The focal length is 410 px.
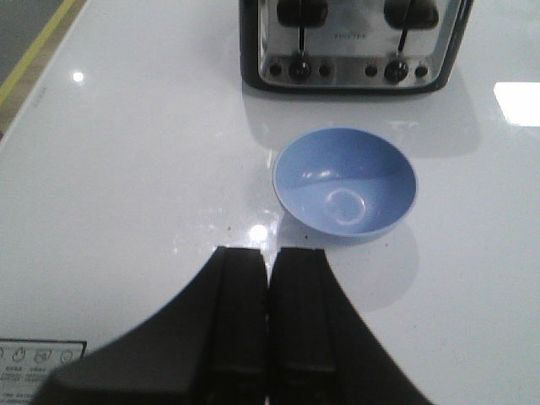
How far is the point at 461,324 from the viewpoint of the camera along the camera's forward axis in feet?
1.168

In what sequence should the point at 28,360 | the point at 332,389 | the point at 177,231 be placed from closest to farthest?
the point at 332,389
the point at 28,360
the point at 177,231

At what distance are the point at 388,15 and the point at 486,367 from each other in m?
0.346

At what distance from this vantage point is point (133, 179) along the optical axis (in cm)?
46.4

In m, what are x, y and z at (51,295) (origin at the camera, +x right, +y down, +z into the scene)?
(-0.199, 0.102, 0.380)

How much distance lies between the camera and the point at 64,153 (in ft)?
1.611

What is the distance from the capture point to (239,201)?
0.442 metres

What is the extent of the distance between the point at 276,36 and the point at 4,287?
0.375m

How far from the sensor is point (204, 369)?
0.069 metres

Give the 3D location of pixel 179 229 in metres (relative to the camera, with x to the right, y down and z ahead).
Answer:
(-0.093, 0.046, 0.421)

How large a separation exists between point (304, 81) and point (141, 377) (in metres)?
0.479

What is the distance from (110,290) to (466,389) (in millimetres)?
311

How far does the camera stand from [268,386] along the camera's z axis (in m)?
0.076

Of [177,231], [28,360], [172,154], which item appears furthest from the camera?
[172,154]

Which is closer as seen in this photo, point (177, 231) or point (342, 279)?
point (342, 279)

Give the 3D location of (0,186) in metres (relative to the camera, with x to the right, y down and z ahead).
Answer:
(-0.299, 0.003, 0.462)

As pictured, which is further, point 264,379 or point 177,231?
point 177,231

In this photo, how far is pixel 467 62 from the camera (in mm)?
584

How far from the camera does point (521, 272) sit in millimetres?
384

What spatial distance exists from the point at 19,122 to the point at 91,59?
0.468 feet

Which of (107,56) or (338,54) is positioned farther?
(107,56)

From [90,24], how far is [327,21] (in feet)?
1.370

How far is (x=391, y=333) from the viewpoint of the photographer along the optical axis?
352 millimetres
